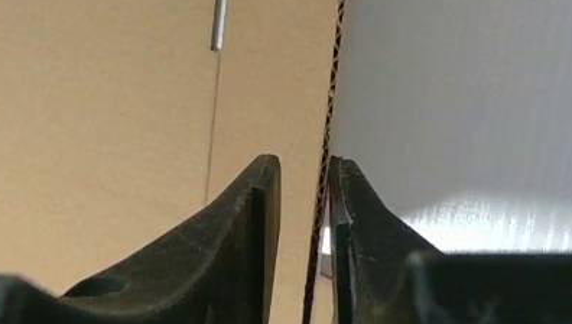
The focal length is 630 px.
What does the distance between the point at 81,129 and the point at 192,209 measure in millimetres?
57

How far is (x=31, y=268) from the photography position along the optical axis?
0.888ft

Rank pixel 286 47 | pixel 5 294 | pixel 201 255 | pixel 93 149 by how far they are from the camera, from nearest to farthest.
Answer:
1. pixel 5 294
2. pixel 201 255
3. pixel 286 47
4. pixel 93 149

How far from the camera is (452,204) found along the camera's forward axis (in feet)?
0.611

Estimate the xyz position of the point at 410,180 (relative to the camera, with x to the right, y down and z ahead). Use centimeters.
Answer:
(3.8, 0.5, 19.1)

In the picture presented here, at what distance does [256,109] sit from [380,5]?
0.177ft

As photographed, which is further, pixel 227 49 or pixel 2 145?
pixel 2 145

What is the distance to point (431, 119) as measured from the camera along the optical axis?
184 mm

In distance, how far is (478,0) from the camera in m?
0.171

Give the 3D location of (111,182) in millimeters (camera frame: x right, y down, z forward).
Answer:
(-65, 7, 244)

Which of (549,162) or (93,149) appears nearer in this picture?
(549,162)

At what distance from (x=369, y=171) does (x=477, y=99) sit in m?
0.041

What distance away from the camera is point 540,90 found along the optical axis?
0.168 metres

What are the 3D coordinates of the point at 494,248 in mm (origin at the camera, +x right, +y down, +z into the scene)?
(61, 25, 183)

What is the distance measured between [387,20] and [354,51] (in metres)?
0.014

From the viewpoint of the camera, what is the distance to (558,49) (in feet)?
0.538

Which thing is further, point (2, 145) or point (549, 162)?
point (2, 145)

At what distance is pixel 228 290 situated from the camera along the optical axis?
0.284ft

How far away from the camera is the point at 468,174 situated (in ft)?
0.598

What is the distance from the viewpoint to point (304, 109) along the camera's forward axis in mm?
201

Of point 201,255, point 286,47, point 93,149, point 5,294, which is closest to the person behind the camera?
point 5,294

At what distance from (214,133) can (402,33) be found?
74 mm

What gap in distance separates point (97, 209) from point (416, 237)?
180mm
